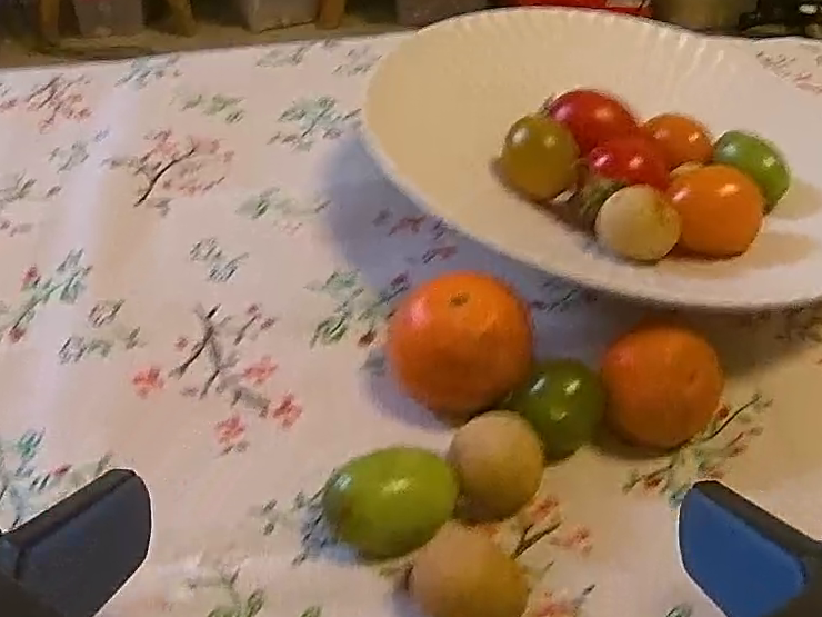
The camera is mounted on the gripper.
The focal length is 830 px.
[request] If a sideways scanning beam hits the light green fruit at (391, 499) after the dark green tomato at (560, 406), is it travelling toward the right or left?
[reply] left
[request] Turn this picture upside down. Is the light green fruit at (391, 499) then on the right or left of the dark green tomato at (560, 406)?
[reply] right
